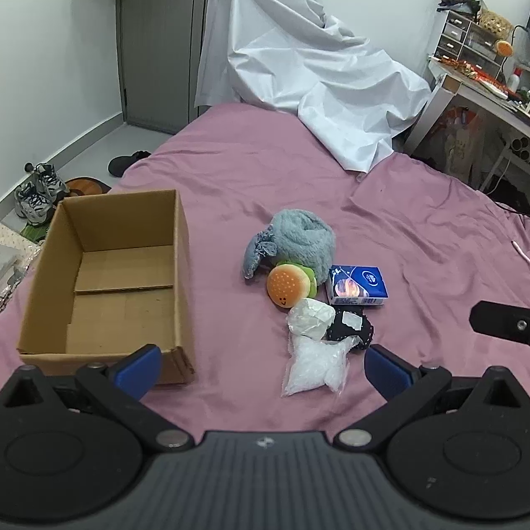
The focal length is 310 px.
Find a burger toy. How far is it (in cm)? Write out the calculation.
Location: (291, 284)
Edges: (266, 285), (316, 285)
Span in the image = 316 - 266 = 50 px
Physical span: about 5.8 cm
Depth = focal length * physical span / span in the image = 310 * 5.8 / 50 = 36.0 cm
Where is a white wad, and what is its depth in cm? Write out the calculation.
Location: (312, 318)
Edges: (290, 311), (329, 327)
Span in the image = sqrt((329 - 290)^2 + (327 - 311)^2) = 42 px
Physical span: about 4.5 cm
Depth = focal length * physical span / span in the image = 310 * 4.5 / 42 = 33.2 cm
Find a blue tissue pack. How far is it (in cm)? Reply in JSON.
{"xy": [358, 286], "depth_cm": 35.7}
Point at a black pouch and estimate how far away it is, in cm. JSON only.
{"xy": [352, 328], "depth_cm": 32.9}
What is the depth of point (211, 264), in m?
0.391
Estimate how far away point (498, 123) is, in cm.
74.8
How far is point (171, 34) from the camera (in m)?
1.027
